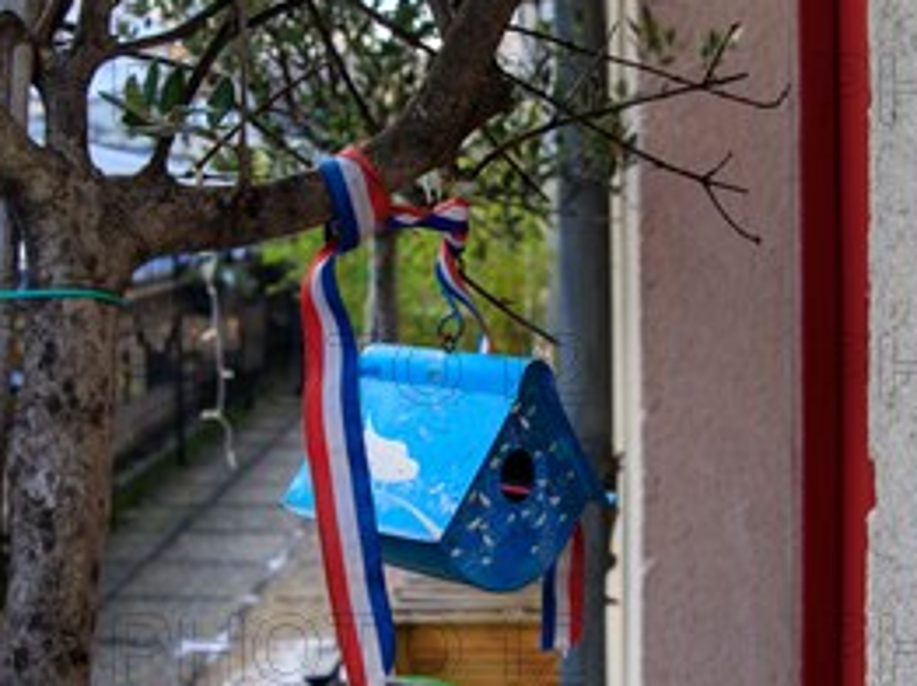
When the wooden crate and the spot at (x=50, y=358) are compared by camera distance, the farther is the wooden crate.
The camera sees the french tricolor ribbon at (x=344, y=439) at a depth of 1.3 m.
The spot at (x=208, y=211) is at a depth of 1.3 m.
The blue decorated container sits 1.5 m from the camera.
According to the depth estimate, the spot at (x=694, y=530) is 2.1 m from the camera.
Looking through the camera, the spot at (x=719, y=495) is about 2.1 m away.
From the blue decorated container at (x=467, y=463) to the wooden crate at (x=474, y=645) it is 1.6 m.
